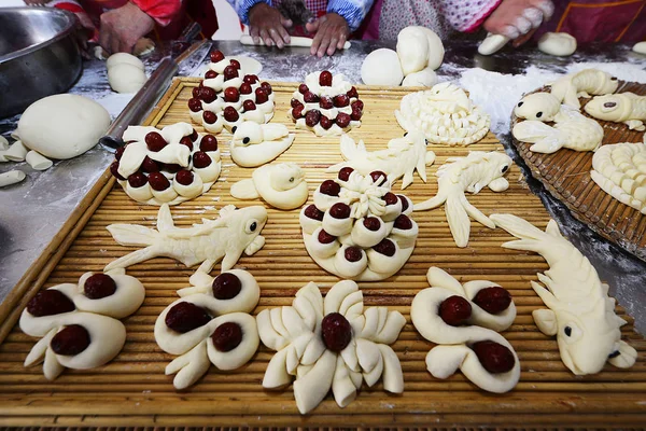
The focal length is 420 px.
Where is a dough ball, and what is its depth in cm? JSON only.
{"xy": [62, 125], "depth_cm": 55.9}
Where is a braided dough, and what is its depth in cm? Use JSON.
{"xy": [443, 115], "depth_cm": 57.6}
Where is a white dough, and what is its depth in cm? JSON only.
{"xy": [194, 238], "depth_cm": 42.8}
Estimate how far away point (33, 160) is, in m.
0.57
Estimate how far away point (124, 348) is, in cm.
37.1
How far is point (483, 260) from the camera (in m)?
0.45
